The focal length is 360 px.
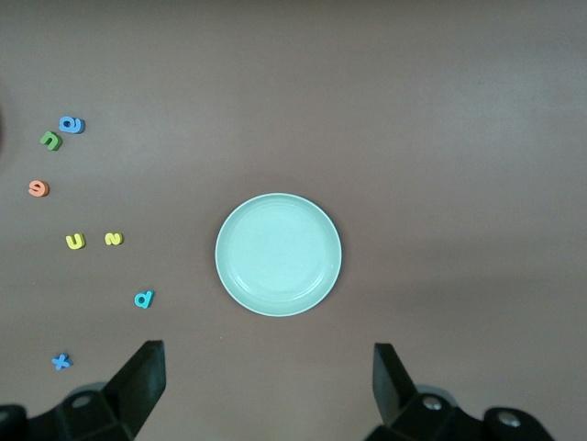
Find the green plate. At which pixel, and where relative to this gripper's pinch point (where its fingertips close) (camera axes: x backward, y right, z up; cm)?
(277, 254), offset (-41.3, -1.9, 0.6)

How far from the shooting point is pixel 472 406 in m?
0.613

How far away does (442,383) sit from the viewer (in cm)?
60.8

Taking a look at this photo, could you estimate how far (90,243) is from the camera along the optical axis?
1.914ft

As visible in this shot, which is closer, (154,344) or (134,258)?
(154,344)

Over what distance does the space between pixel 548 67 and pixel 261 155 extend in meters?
0.461

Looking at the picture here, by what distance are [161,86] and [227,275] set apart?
0.312 m

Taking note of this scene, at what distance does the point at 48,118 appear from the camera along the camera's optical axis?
0.556 meters

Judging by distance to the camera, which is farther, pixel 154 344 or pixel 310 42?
pixel 310 42

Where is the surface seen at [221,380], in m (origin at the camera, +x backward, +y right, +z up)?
(-0.614, -0.129, -0.276)

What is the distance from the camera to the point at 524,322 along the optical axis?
59.2 centimetres

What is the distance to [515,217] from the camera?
1.869ft

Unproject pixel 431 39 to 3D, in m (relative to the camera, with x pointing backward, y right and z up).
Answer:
(-0.535, 0.206, 0.278)

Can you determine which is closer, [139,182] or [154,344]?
[154,344]

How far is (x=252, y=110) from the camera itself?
0.552 meters

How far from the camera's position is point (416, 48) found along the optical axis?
53.7cm

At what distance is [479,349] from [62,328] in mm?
713

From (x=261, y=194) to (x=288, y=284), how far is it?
15.3cm
